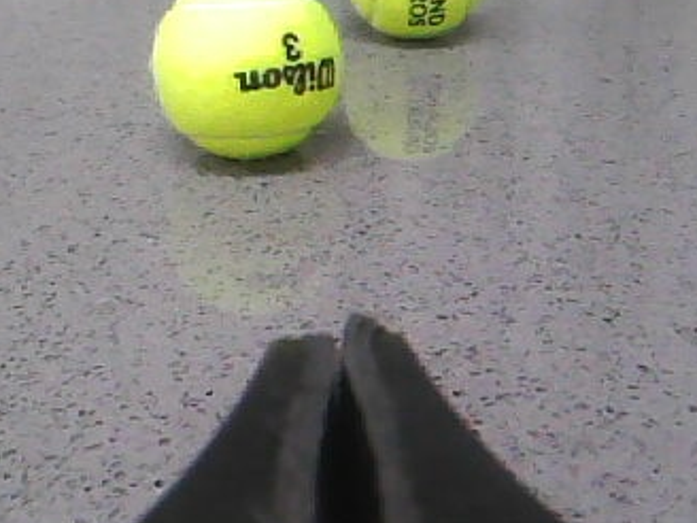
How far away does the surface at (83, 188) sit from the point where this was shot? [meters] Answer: 0.362 m or so.
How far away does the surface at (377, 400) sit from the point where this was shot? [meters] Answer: 0.101 m or so.
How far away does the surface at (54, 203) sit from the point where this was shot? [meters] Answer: 0.352 m or so.
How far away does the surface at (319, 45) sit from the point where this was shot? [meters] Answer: 0.354 m or so.
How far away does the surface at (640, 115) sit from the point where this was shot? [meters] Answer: 0.419 m or so.
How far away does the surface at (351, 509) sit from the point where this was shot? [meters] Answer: 0.103 m or so.
